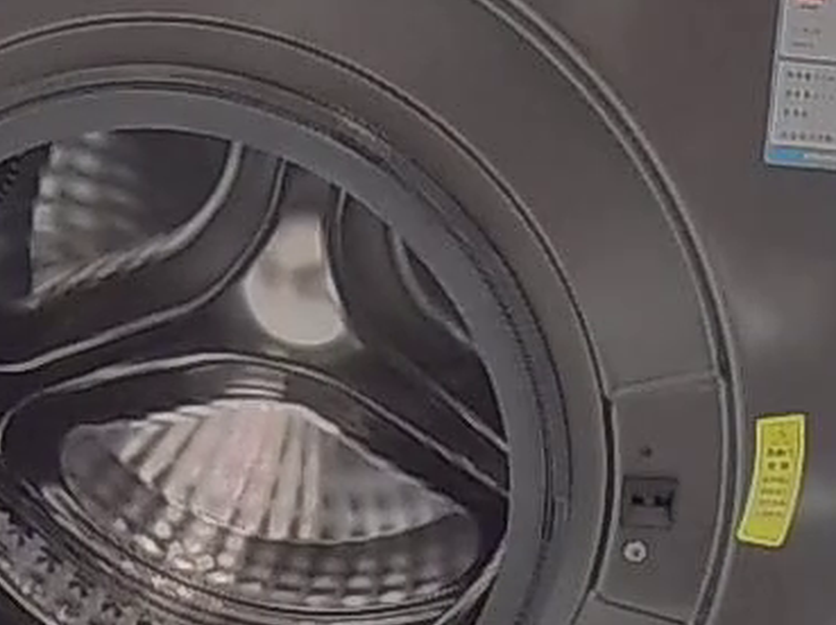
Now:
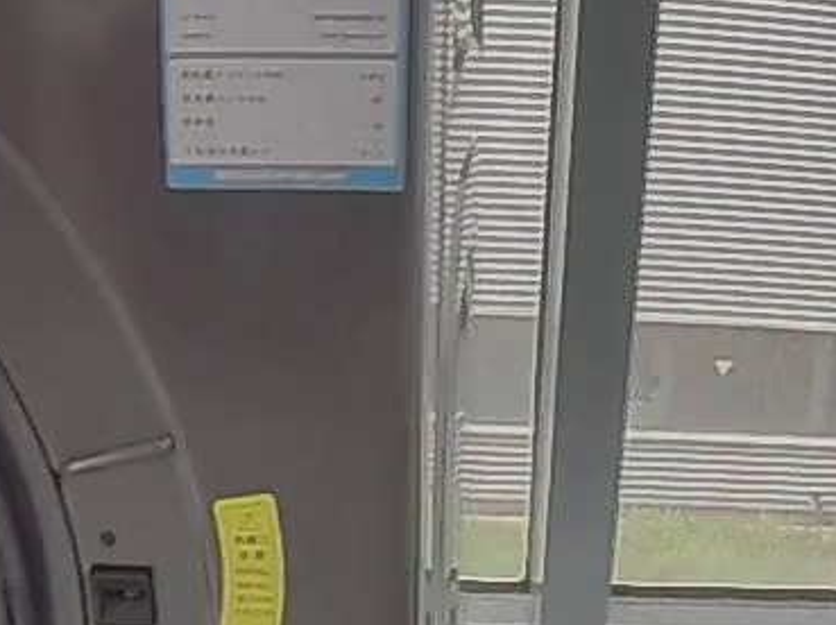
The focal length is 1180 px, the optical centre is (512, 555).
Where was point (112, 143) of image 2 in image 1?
[718, 122]
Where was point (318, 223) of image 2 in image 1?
out of view
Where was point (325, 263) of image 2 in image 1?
out of view
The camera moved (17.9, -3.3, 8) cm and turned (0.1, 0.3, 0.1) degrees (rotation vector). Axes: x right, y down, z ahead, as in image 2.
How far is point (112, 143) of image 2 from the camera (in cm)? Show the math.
Match in image 1: (718, 122)
Lens distortion: too large to triangulate
Depth by eye ~ 30.9 cm
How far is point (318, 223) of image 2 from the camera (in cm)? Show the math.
Match in image 1: out of view, so can't triangulate
Depth by eye ~ 32.0 cm
